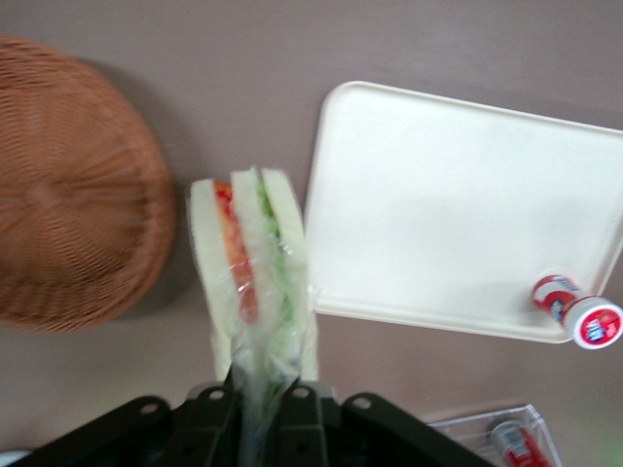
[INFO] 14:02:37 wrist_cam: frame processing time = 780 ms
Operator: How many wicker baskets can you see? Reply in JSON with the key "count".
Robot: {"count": 1}
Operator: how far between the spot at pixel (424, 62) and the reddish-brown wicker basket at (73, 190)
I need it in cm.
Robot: About 39.7 cm
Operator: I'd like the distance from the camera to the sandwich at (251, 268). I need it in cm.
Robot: About 15.0 cm
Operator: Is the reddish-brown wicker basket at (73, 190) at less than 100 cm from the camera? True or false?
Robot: True
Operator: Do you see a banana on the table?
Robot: No, there's no banana.
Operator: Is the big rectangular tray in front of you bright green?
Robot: No, it's white.
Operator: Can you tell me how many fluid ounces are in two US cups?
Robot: Two US cups hold 16 US fluid ounces.
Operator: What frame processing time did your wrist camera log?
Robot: The logged frame processing time was 780 ms.
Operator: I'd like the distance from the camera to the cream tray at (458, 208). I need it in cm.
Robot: About 43.6 cm
